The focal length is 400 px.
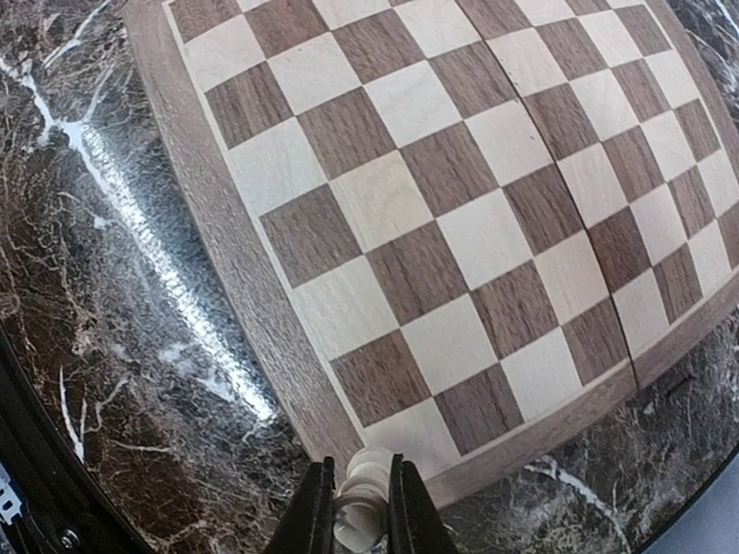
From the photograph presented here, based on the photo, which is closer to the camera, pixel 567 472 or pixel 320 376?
pixel 320 376

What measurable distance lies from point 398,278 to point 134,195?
0.441 ft

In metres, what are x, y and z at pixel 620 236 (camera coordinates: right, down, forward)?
(0.114, -0.018, 0.146)

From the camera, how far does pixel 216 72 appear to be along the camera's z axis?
14.6 cm

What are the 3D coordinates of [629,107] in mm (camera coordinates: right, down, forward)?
(129, -81, 146)

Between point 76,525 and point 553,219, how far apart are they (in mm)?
315

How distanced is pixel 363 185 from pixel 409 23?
0.251 ft

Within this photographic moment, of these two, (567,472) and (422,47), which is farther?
(567,472)

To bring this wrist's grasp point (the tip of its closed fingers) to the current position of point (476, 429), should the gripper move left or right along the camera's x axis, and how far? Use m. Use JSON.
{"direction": "right", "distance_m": 0.047}

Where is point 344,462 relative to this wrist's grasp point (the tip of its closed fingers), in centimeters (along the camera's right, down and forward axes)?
(-0.6, 2.3, 5.5)

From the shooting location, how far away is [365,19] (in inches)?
5.70

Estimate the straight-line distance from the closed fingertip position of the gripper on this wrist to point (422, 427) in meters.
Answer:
0.060

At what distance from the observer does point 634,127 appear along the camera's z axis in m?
0.146

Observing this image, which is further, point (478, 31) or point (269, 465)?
point (269, 465)

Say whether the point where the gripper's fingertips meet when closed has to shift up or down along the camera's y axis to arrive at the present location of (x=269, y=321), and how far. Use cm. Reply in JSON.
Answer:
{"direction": "up", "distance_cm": 3.5}

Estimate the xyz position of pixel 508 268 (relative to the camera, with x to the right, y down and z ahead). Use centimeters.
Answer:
(5.8, -0.4, 14.7)

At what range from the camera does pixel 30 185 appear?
171 mm

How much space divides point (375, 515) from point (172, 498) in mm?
164

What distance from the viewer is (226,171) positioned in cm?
14.7

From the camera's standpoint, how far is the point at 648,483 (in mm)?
174

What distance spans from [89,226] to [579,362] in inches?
9.53

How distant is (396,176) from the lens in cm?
14.6

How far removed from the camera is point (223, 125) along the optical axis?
0.480 ft

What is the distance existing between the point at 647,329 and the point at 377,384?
0.126 m

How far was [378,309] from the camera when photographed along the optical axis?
0.147 m
